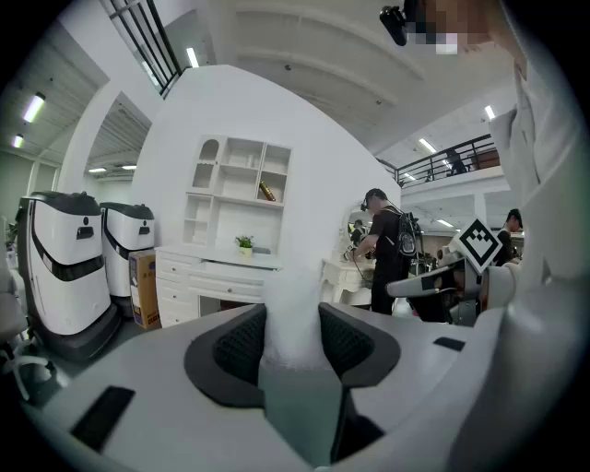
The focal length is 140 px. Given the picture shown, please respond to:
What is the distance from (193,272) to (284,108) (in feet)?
6.893

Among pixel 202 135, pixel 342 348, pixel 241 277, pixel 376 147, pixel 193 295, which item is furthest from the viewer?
pixel 376 147

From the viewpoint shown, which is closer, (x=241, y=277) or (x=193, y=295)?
(x=241, y=277)

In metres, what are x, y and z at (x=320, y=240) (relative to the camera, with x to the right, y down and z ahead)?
(0.336, 0.046, 1.669)

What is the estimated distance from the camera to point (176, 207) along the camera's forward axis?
51.71 inches

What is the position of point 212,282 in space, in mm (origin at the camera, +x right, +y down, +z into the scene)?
(-426, 246, 661)

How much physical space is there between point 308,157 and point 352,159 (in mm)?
672

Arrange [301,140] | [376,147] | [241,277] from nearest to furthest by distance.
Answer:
[241,277]
[301,140]
[376,147]

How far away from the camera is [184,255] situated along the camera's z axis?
33.27 inches

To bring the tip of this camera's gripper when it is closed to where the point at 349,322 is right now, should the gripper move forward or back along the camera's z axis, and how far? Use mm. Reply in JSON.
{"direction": "back", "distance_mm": 32}

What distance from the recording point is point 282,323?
0.101 metres

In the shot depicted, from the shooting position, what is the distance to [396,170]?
3.659 m

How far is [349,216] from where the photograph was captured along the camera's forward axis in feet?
5.571

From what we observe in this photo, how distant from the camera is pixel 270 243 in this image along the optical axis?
60.93 inches

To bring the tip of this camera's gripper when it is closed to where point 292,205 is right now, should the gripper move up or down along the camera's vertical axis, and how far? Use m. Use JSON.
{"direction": "up", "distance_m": 0.412}

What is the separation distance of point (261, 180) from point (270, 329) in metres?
1.379

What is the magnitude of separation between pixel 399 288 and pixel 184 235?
1.585 meters

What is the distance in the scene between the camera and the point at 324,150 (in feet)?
5.281

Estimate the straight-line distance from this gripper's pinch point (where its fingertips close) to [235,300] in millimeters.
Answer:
724

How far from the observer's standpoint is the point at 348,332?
0.075 m

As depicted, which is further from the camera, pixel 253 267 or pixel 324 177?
pixel 324 177

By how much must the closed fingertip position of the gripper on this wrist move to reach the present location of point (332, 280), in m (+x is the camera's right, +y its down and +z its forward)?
(0.413, 0.419, 1.300)

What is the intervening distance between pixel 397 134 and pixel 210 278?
503.7 centimetres

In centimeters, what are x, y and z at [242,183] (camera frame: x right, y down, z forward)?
(-55.9, -59.1, 145.9)

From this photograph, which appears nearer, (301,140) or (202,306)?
(202,306)

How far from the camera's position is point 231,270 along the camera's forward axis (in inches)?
37.49

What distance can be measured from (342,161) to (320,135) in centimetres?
46.5
